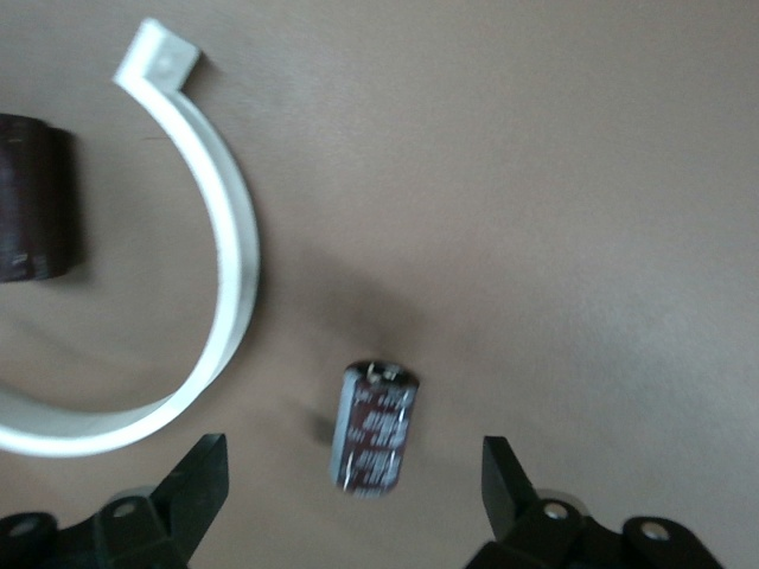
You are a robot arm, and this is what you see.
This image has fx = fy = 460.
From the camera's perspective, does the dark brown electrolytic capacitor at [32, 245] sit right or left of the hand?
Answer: left
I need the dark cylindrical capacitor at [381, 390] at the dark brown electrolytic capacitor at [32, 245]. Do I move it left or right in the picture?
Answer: left
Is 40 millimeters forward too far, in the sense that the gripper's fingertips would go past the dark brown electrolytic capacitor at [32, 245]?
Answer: yep
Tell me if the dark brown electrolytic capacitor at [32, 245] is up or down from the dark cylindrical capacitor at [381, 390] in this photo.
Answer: up
